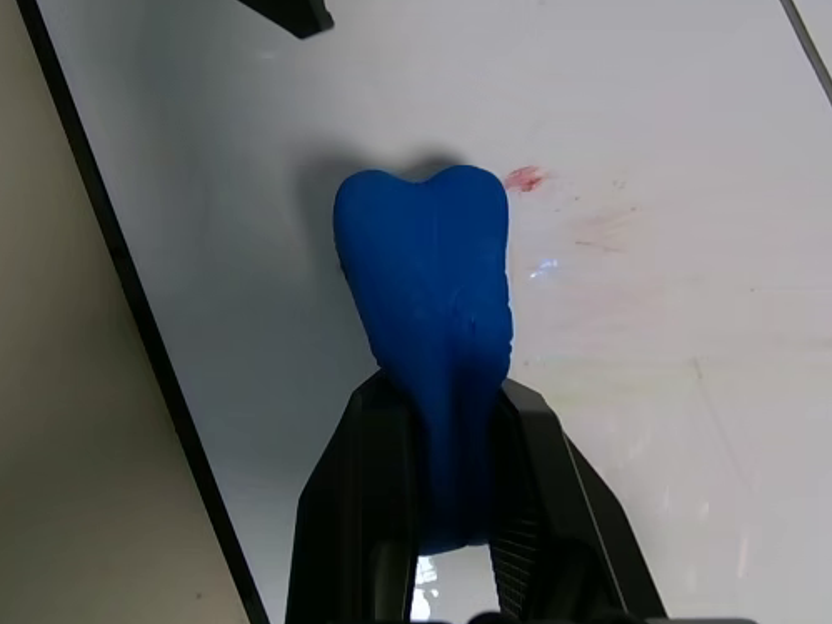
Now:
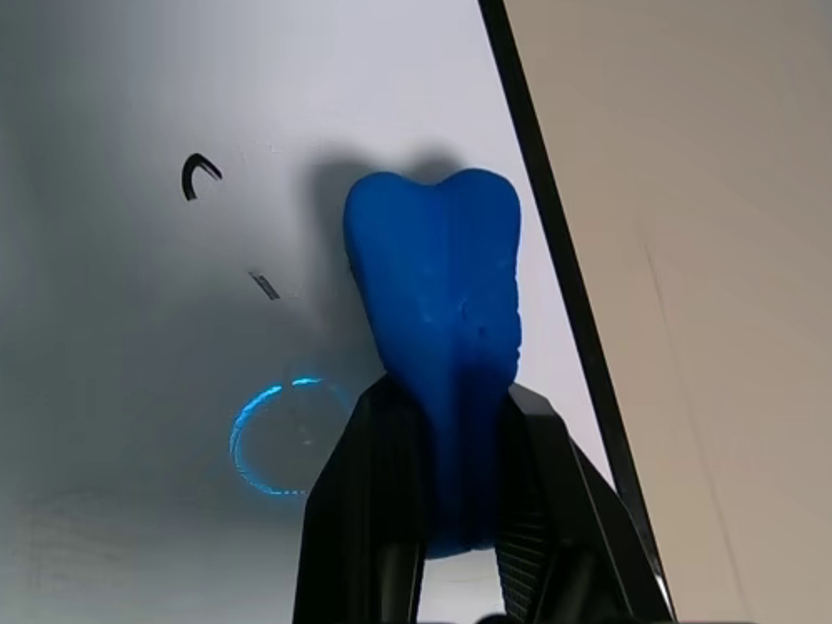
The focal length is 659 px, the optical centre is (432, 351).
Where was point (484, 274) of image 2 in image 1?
moved
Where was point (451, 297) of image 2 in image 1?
moved
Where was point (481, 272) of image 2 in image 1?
moved
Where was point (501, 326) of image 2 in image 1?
moved
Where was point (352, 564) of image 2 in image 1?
on the gripper
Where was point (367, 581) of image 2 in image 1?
on the gripper
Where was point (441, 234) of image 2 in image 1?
moved
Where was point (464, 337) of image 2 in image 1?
moved
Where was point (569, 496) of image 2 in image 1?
on the gripper
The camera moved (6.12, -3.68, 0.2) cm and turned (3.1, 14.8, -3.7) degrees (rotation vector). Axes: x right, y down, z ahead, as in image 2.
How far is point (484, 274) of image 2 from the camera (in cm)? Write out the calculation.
Match in image 1: it moved, so can't triangulate
Depth by eye ≈ 12.1 cm
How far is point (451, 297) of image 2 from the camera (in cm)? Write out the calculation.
Match in image 1: it moved, so can't triangulate
Depth by eye ≈ 11.8 cm
